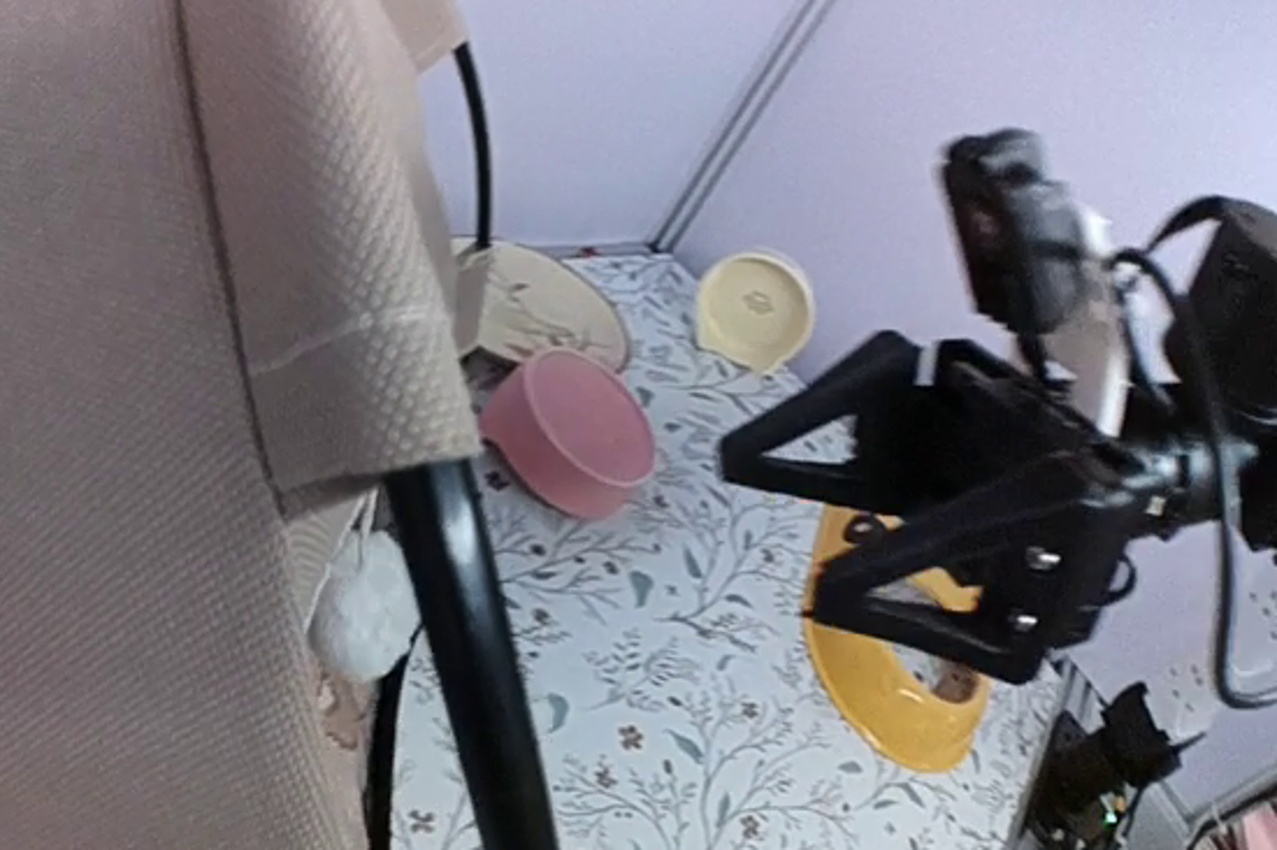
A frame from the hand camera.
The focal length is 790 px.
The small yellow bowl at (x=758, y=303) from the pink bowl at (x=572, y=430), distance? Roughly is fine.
They're about 38 cm apart.
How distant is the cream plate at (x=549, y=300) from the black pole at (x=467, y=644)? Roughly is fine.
~70 cm
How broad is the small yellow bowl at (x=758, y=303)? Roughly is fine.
Just about 13 cm.
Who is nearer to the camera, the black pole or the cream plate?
The black pole is the nearer one.
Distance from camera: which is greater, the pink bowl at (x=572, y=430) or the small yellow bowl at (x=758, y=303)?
The more distant is the small yellow bowl.
